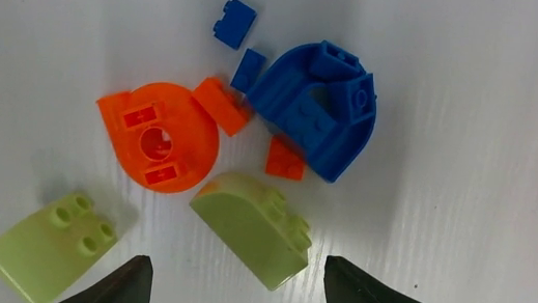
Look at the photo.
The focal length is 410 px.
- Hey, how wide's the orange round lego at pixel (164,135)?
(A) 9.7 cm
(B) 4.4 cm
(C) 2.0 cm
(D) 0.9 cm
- B
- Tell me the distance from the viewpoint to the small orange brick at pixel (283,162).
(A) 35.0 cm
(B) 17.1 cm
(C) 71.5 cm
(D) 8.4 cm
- B
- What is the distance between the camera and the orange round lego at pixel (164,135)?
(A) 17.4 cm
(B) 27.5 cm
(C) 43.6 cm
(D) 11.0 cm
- A
